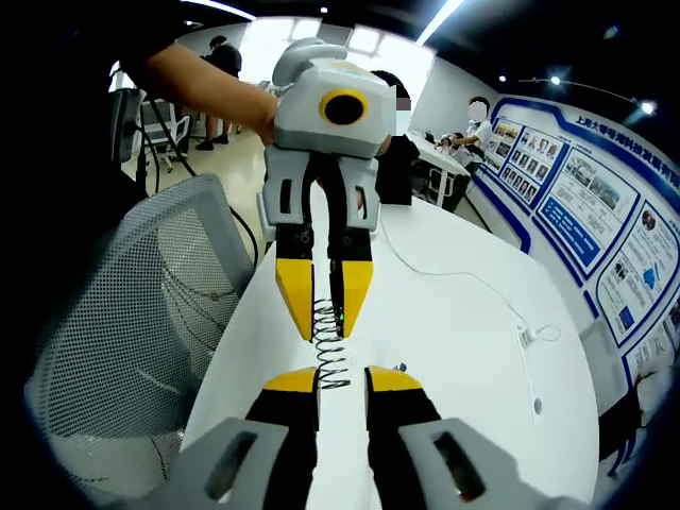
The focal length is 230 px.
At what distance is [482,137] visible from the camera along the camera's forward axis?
196.1 cm

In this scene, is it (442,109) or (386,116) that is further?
(442,109)

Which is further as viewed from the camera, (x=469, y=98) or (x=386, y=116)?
(x=469, y=98)

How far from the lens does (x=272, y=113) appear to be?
7.38 inches

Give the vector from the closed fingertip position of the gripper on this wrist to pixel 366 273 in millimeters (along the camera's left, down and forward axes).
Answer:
(-10, -55, 15)

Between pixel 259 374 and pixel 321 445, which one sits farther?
pixel 259 374

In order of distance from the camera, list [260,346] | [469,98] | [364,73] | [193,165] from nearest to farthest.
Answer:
[364,73] < [260,346] < [193,165] < [469,98]

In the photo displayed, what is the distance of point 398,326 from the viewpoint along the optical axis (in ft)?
1.091

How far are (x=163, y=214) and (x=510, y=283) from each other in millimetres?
810

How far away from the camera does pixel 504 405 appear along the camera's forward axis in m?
0.259

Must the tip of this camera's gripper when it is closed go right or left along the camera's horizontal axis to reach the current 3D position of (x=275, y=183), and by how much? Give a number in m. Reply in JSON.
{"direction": "left", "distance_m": 0.048}

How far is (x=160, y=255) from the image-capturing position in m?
0.189

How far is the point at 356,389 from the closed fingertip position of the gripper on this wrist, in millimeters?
152

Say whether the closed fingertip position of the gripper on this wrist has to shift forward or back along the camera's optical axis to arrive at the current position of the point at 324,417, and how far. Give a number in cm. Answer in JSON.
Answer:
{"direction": "forward", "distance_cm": 8.3}

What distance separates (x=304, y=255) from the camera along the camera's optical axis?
13.0cm

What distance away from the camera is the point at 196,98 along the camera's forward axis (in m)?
0.172

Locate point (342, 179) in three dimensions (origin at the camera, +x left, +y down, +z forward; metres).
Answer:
(0.001, -0.059, 0.149)

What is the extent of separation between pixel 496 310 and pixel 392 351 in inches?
12.75

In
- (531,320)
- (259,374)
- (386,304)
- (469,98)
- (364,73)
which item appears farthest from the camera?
(469,98)

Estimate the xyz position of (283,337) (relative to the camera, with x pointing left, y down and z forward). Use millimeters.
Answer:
(77, 95, 268)

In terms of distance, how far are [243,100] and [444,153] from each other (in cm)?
272.5

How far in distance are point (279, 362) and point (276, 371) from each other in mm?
12

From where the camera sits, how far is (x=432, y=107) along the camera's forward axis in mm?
3350

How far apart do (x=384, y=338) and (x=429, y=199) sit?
7.837ft

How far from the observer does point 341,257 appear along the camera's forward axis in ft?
0.454

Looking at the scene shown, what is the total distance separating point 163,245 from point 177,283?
0.051 metres

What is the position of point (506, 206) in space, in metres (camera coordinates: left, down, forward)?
(-2.407, -0.833, 2.618)
